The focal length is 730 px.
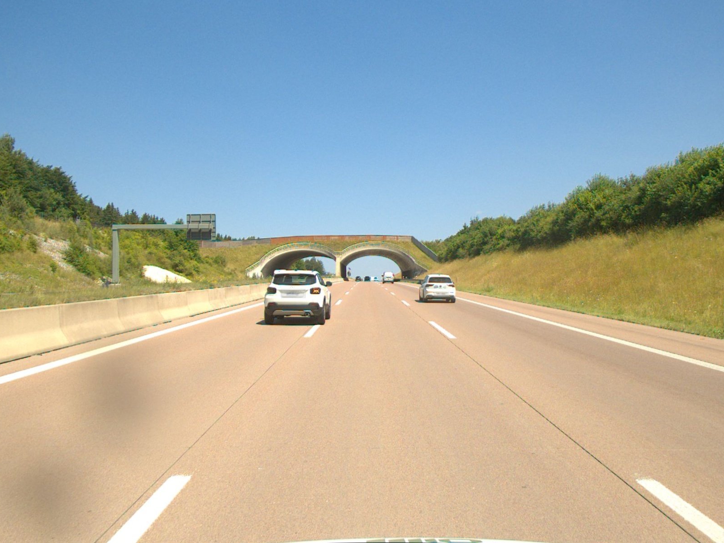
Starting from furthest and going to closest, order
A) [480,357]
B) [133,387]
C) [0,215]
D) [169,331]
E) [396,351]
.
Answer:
[0,215] → [169,331] → [396,351] → [480,357] → [133,387]

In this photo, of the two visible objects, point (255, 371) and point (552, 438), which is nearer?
point (552, 438)

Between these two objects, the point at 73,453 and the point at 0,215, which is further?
the point at 0,215

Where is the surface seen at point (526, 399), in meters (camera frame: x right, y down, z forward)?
(2.01, 1.50, 8.90)

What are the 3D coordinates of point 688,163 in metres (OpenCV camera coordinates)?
(23.27, -7.34, 51.30)

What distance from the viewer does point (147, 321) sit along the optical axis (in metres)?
20.2

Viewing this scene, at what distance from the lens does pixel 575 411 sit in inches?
322

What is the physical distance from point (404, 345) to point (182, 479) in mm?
10206

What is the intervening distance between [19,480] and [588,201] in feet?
222

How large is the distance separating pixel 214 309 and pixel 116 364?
17060 millimetres

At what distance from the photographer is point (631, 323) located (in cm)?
2260

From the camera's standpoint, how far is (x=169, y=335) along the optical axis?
17752mm

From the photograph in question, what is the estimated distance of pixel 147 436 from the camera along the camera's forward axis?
6.89 meters

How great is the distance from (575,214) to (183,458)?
2654 inches

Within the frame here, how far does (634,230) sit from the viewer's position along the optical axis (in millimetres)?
55232

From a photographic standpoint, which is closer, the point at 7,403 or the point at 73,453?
the point at 73,453

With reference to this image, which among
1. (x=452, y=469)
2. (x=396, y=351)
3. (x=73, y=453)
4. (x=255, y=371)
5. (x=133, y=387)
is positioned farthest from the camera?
(x=396, y=351)

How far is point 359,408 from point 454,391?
5.66ft

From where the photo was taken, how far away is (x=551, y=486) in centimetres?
529

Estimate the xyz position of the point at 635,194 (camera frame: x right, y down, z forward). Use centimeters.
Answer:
(2144, -576, 5672)

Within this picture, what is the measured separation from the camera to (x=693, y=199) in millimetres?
44016

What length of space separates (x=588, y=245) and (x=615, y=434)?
2175 inches

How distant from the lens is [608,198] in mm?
64525
